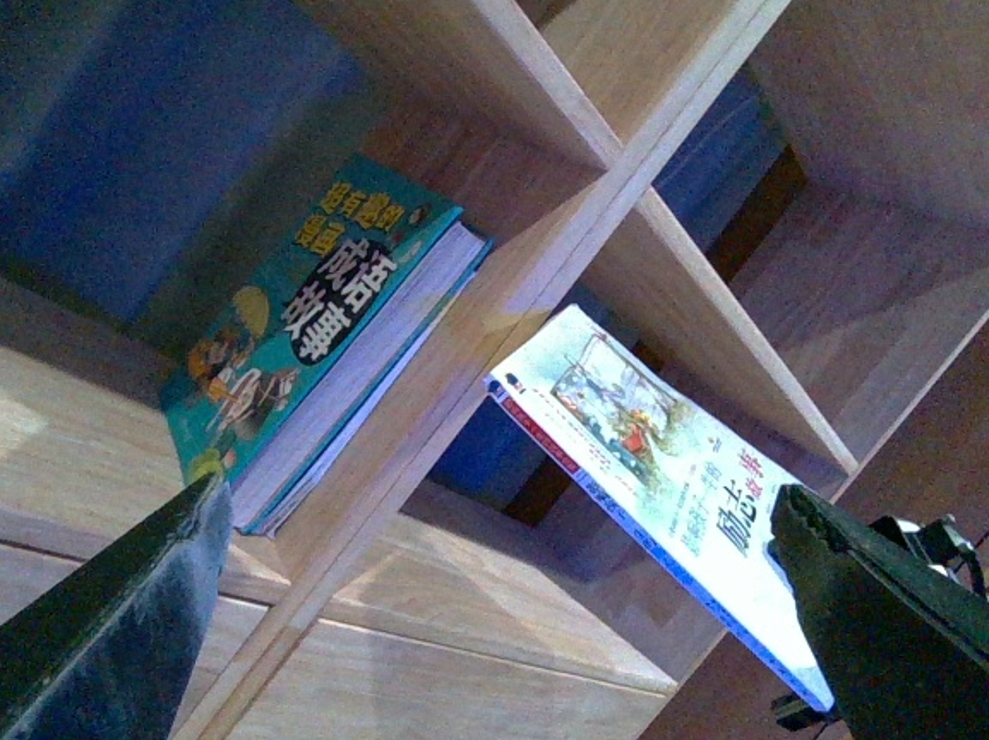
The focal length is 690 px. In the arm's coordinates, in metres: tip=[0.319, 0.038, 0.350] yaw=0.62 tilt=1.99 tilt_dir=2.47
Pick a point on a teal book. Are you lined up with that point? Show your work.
Teal book: pixel (304, 345)
Where the gripper would land if lowered straight down: below the image
Offset right in the image: about -0.089 m
Offset up in the image: about 0.342 m
Image right, in the arm's axes = (cos(yaw), sin(yaw)) = (cos(0.62), sin(0.62)) = (0.814, 0.581)
Image up, in the arm's axes = (-sin(yaw), cos(yaw)) = (-0.581, 0.814)
Move = offset right * image right + offset up * image up = -0.089 * (0.814, 0.581) + 0.342 * (-0.581, 0.814) = (-0.271, 0.227) m
Goal = tip + move = (0.319, 0.038) + (-0.271, 0.227) = (0.048, 0.265) m
Distance to move = sqrt((-0.271)^2 + 0.227^2) = 0.354 m
Lined up (within 0.02 m)? 0.354 >= 0.02, so no
